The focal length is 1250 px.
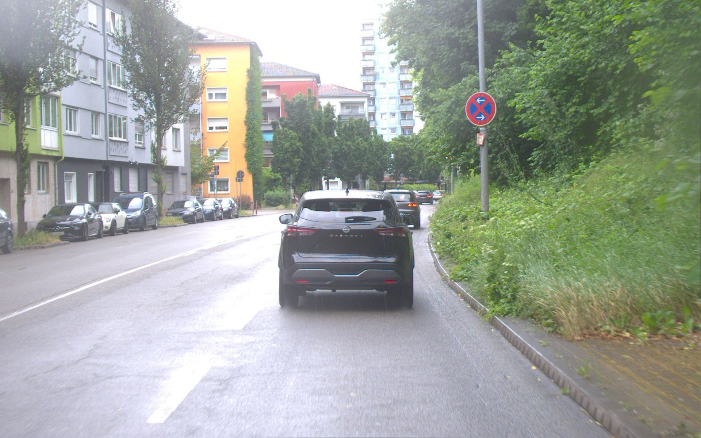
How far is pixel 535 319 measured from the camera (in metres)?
14.1

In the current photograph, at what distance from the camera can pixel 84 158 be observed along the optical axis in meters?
63.4

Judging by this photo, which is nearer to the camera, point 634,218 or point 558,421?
point 558,421

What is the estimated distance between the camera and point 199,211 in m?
70.5

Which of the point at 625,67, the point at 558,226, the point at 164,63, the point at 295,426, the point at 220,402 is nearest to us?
the point at 295,426

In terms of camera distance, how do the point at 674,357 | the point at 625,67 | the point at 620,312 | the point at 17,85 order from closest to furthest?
the point at 674,357
the point at 620,312
the point at 625,67
the point at 17,85

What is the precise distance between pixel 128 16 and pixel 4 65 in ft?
73.4

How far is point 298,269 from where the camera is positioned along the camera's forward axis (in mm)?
15808

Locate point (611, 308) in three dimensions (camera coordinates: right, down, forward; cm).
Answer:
(256, 91, 1218)

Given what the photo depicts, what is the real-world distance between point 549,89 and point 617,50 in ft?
7.50

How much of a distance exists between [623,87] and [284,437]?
1931 centimetres

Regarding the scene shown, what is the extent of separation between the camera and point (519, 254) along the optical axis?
50.3 feet

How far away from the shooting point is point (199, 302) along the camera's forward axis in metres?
17.7

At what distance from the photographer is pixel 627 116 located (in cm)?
2543

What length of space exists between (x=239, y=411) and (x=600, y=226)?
9.08 m

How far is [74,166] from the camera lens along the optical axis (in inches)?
2418

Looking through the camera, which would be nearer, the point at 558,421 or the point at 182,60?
the point at 558,421

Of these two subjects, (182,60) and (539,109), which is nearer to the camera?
(539,109)

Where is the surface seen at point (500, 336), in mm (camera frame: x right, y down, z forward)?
(1804, 1439, 14877)

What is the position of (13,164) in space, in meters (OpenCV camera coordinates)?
(-13.93, -2.07, 52.08)

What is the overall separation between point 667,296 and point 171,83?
5418 cm

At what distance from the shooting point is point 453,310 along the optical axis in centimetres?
1633

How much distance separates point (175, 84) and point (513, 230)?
4866cm
